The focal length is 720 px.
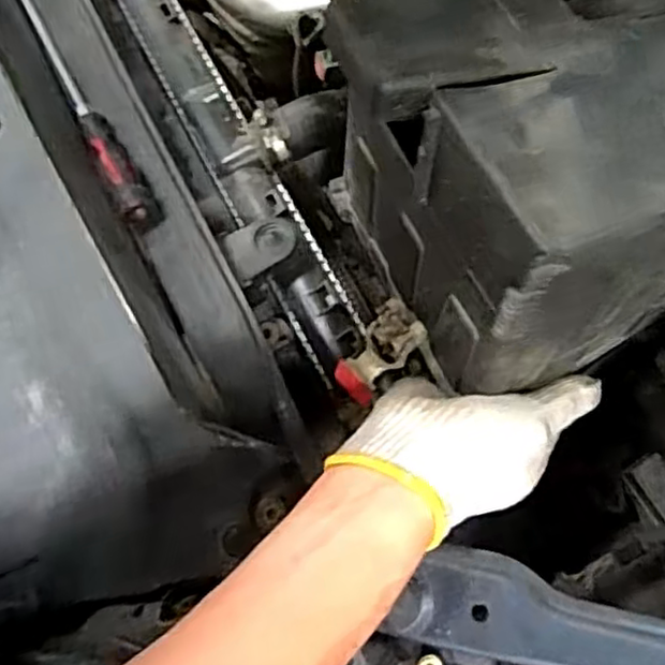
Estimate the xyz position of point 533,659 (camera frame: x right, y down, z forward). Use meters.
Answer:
(0.113, 0.178, 0.406)

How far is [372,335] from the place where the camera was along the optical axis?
1.428 feet

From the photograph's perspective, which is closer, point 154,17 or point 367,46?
point 367,46

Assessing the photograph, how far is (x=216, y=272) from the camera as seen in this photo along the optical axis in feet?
1.686

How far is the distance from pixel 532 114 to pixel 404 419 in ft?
0.561

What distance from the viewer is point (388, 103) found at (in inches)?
12.48

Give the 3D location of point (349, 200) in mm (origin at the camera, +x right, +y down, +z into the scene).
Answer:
(13, -91, 492)

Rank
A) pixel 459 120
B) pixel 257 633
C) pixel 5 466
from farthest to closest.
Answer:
pixel 5 466
pixel 257 633
pixel 459 120

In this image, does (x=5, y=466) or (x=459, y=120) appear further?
(x=5, y=466)

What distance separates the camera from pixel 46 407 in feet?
1.934

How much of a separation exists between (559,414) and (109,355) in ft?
1.013

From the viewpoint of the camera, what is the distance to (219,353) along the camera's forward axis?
0.508 m

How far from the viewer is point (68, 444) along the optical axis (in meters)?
0.574

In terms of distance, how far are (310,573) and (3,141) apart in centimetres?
43.1

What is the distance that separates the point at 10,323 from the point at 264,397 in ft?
0.759

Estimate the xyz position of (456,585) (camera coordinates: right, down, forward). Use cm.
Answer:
(7.3, 14.2, 42.2)

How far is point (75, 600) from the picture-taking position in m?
0.542

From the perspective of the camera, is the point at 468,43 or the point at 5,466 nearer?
the point at 468,43

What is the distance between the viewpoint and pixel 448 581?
1.395 feet

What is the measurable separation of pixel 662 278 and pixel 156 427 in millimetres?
342

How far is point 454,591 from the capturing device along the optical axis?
1.388 ft

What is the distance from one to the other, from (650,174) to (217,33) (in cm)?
86.6

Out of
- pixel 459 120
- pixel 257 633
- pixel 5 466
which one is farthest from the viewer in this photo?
pixel 5 466
